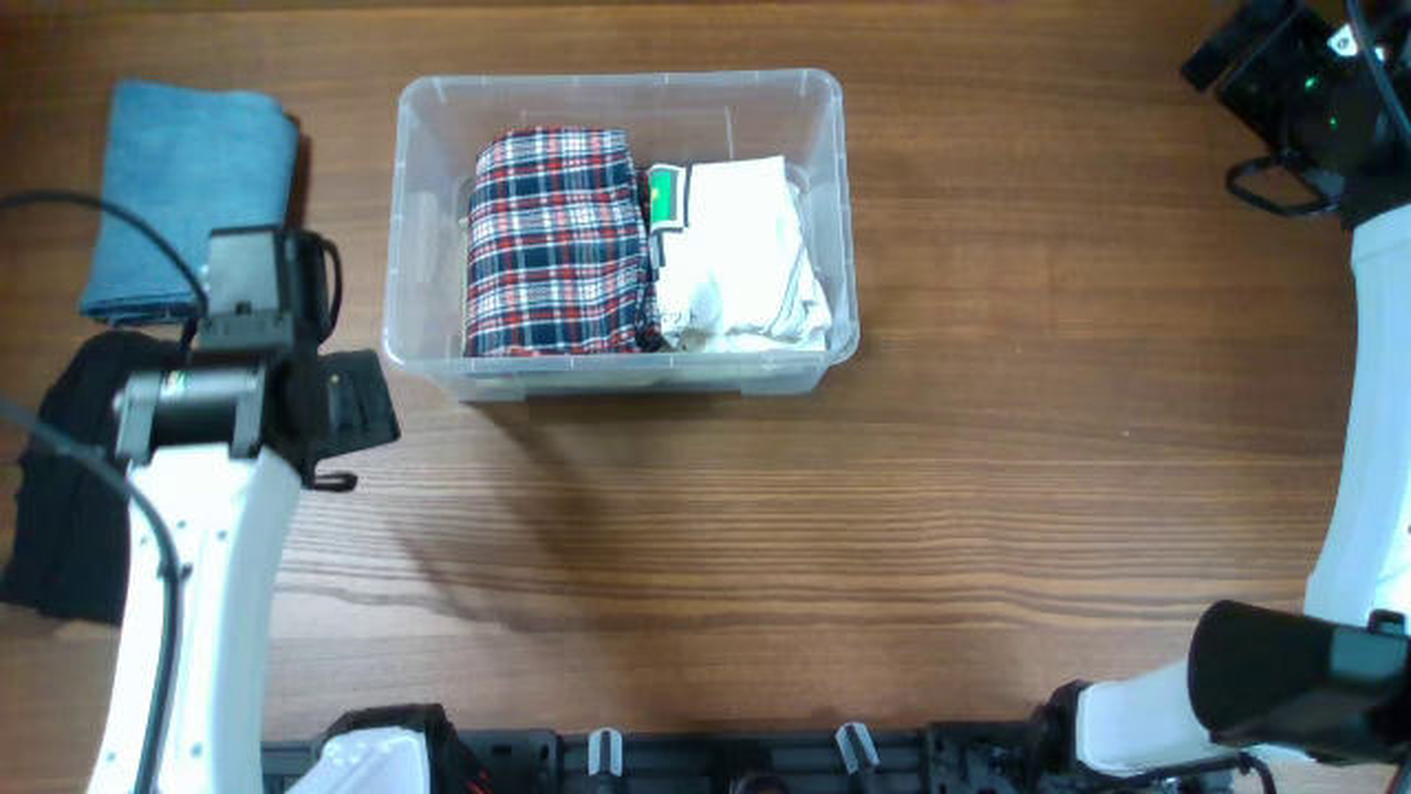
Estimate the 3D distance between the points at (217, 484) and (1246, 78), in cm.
59.3
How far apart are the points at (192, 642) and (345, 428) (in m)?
0.254
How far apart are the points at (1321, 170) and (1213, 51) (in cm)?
9.4
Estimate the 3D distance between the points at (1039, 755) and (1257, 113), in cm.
44.5
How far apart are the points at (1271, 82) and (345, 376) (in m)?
0.594
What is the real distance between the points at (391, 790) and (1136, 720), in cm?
45.7
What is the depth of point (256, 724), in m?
0.441
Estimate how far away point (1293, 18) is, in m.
0.568
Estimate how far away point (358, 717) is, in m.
0.700
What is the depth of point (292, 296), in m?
0.551
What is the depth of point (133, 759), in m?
0.401
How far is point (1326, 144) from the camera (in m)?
0.461
